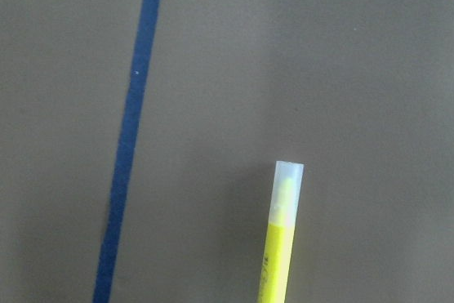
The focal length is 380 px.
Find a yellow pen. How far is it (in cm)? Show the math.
Position in the image: (277, 281)
Endpoints: (261, 264), (289, 268)
Size in pixels = √((289 - 261)² + (268 - 264)²) = 28 px
Real size ≈ 1.6 cm
Distance = focal length · real size / size in pixels = 380 · 1.6 / 28 = 21.7 cm
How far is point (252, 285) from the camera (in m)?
0.227
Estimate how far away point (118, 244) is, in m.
0.225
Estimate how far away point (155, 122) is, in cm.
21.9
